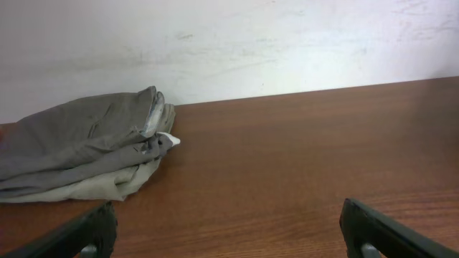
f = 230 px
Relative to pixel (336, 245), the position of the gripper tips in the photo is higher.
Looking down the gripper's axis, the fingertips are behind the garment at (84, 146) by 22.6 cm.
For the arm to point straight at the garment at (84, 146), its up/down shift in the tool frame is 10.2 cm down.
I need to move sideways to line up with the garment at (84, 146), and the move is 21.6 cm left.
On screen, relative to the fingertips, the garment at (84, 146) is higher.
